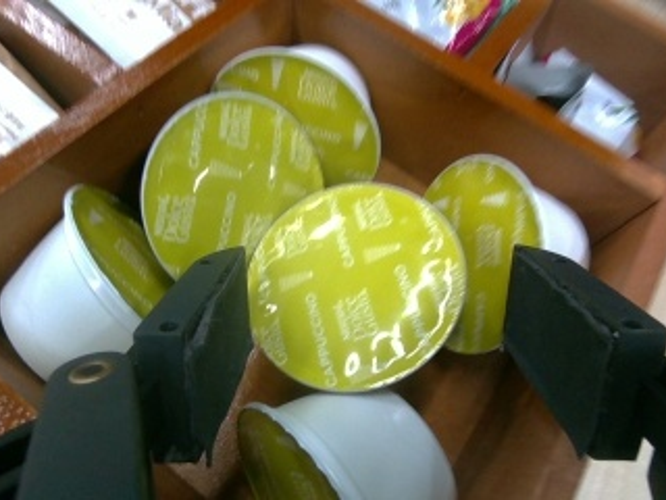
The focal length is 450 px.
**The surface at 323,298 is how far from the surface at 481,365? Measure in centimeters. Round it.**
They're about 6 centimeters apart.

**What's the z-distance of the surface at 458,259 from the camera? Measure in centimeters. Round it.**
I'd estimate 11 centimeters.

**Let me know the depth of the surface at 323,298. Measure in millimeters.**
That's 107 millimeters.

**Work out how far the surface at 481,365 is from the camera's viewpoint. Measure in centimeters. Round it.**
Around 14 centimeters.

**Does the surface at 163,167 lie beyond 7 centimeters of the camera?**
Yes.

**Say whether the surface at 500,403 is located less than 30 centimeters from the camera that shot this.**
Yes.

